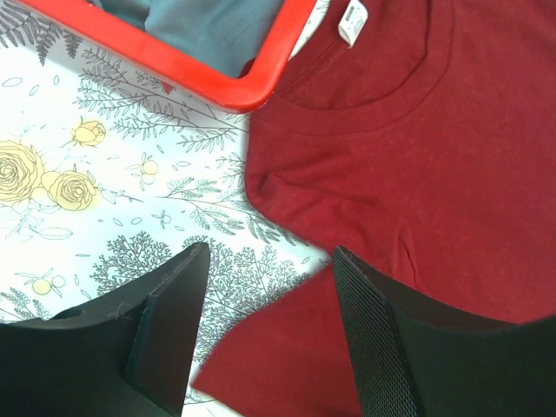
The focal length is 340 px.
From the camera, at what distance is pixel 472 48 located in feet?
0.85

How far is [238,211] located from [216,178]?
0.090 ft

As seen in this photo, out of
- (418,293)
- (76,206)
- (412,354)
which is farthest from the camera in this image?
(76,206)

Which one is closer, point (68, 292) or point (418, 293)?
point (418, 293)

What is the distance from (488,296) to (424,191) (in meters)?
0.10

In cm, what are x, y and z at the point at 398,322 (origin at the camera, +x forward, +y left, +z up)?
(7.2, -2.7, -2.4)

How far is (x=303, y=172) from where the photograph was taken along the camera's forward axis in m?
0.24

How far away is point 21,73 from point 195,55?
0.383 feet

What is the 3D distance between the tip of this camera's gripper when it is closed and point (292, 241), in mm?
98

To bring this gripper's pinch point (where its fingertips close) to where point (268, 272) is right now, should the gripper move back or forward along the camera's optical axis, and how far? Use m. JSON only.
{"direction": "forward", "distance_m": 0.095}

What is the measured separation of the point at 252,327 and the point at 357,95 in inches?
7.27

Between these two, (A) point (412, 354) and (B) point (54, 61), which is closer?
(A) point (412, 354)

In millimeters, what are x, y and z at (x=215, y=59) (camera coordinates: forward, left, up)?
(205, 34, 92)

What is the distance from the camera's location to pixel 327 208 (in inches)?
9.79

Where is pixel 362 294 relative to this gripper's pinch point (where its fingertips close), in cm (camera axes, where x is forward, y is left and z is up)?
(-5.0, -2.8, -0.6)

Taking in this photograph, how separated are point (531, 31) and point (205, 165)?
0.909 feet

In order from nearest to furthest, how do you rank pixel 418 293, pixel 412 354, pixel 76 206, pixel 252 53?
pixel 412 354
pixel 418 293
pixel 252 53
pixel 76 206

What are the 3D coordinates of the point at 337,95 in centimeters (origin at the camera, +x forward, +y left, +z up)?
(24.6, -4.8, 8.4)

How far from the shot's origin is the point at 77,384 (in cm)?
5.7

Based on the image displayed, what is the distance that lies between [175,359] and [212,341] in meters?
0.15

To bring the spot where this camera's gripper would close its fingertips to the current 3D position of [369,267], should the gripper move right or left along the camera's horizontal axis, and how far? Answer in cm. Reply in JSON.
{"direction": "right", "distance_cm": 3.5}

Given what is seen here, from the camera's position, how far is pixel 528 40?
0.27 metres

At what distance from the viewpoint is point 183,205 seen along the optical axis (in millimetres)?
234

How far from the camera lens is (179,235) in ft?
0.77

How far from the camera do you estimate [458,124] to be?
261 millimetres

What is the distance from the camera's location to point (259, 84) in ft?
0.53
